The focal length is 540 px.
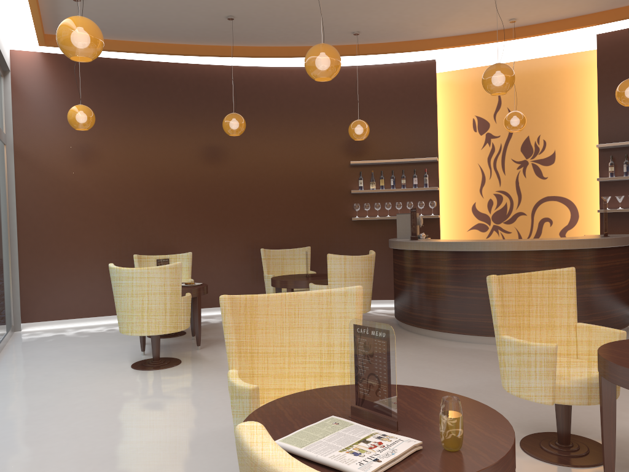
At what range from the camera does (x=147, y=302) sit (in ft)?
16.4

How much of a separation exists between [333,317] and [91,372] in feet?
10.9

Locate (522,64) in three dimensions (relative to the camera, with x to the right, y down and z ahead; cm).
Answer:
(326, -269, 854)

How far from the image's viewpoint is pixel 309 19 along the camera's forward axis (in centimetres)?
710

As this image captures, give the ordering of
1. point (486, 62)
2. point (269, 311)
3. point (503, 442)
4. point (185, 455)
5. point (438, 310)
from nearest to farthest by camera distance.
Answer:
point (503, 442)
point (269, 311)
point (185, 455)
point (438, 310)
point (486, 62)

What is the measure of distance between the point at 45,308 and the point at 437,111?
6756 mm

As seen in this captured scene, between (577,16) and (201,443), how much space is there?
7.11 metres

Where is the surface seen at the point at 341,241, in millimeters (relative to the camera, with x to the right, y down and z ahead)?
(423, 83, 8630)

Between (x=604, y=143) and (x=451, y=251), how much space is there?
3190mm

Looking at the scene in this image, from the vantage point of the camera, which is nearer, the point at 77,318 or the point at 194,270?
the point at 77,318

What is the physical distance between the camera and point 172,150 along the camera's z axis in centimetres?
813

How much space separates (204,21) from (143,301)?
396 cm

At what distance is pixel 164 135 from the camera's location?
809 cm

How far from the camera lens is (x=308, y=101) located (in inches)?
337

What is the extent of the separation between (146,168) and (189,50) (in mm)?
1837

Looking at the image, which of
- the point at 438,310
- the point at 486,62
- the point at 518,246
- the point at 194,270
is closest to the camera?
the point at 518,246

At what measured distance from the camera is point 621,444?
318 centimetres

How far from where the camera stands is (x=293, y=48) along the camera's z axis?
8.16 m

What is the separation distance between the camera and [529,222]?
28.1 ft

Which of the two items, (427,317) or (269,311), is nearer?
(269,311)

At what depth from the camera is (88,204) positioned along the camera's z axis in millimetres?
7716

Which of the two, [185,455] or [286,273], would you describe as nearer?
[185,455]

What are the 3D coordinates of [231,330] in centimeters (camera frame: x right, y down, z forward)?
(-39, 44, 254)
